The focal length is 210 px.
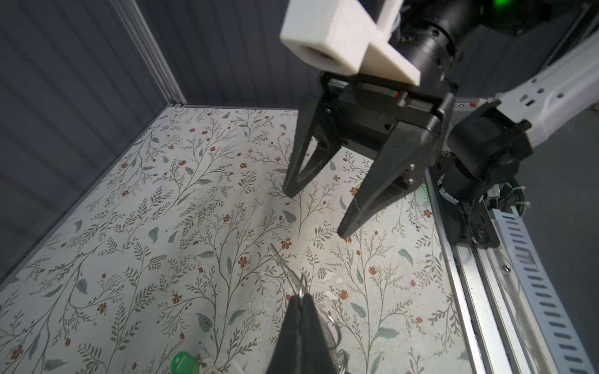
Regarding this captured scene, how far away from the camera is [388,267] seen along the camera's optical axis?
32.4 cm

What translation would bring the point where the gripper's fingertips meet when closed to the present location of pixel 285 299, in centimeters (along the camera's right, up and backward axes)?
(-1.9, -10.2, -21.3)

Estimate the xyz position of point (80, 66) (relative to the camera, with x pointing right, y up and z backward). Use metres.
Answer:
(-0.481, 0.248, -0.461)

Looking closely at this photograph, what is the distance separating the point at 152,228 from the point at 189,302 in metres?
0.166

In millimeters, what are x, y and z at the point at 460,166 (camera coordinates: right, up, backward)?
(262, 31, -341)

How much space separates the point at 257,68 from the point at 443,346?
0.676m

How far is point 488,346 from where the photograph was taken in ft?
0.853

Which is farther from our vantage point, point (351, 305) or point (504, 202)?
point (504, 202)

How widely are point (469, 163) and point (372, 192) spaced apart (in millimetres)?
255

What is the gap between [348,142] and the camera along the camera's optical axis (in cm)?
20.0

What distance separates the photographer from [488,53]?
48.5cm

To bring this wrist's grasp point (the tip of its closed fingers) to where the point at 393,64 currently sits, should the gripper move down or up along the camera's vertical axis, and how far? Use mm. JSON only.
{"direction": "up", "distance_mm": 112}

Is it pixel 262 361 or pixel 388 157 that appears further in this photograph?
pixel 262 361

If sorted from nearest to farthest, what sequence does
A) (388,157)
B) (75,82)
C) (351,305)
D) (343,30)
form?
(343,30)
(388,157)
(351,305)
(75,82)

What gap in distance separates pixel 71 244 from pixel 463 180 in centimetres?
69.6

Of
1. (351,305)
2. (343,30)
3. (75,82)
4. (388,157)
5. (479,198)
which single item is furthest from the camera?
(75,82)

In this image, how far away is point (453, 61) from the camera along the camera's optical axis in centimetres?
16.3

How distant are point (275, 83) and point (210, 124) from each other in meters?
0.219

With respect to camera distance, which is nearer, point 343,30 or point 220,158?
point 343,30

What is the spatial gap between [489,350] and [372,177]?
29.7 centimetres

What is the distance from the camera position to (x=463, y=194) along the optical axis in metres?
0.352

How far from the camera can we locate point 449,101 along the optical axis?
0.123 metres

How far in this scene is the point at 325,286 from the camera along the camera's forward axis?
31.3 cm

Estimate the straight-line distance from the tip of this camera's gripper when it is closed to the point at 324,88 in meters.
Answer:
0.154

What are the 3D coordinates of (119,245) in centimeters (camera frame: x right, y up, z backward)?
(-32.7, -9.9, -38.1)

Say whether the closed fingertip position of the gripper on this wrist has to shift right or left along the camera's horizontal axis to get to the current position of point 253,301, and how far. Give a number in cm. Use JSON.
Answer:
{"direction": "left", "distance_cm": 6.8}

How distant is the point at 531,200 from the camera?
37.1 centimetres
